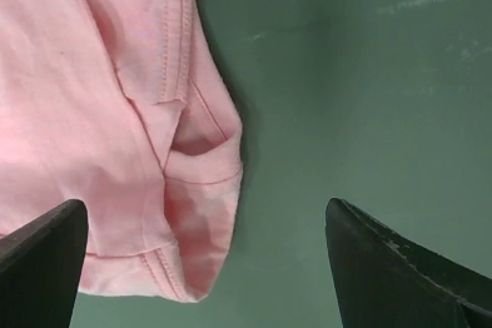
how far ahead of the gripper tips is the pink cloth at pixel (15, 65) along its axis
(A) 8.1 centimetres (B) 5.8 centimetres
A
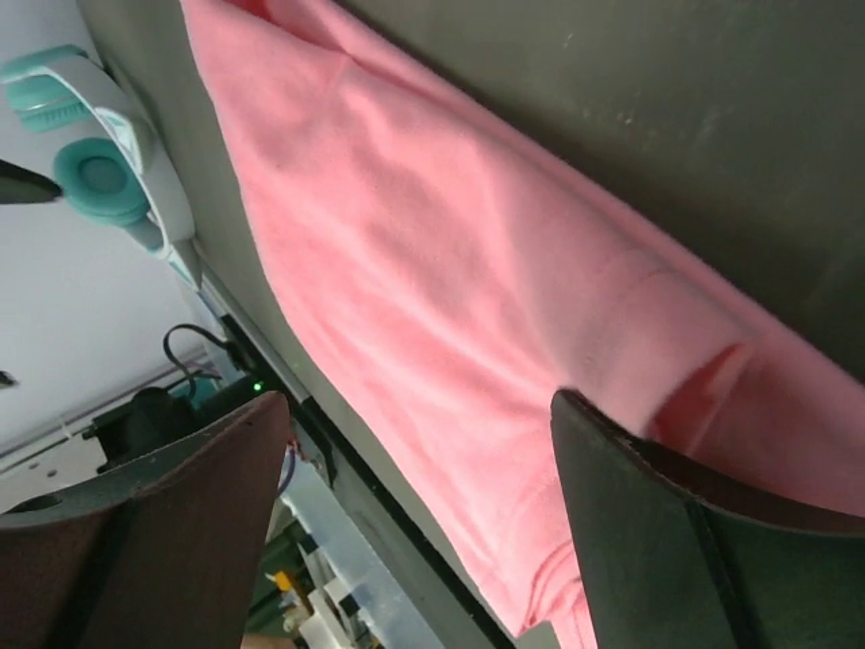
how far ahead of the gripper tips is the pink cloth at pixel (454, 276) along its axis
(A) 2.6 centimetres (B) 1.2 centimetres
A
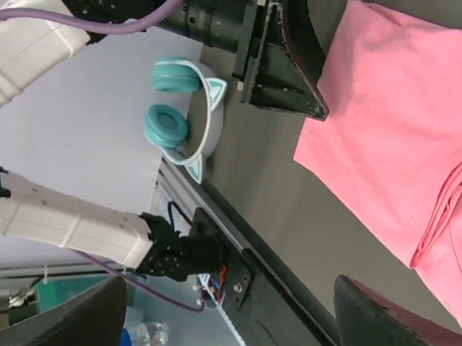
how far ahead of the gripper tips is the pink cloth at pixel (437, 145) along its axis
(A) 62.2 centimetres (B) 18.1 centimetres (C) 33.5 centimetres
B
